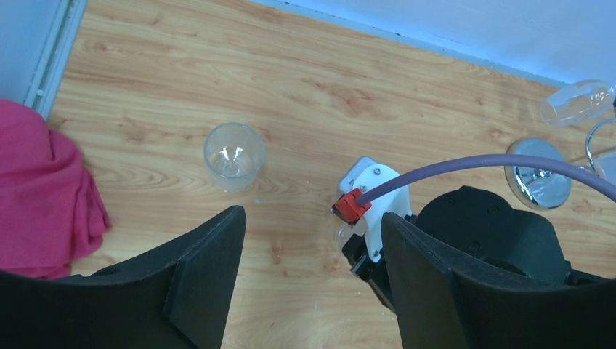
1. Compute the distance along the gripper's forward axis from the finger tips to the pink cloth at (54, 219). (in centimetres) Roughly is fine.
10
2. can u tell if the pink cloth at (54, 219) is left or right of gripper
left
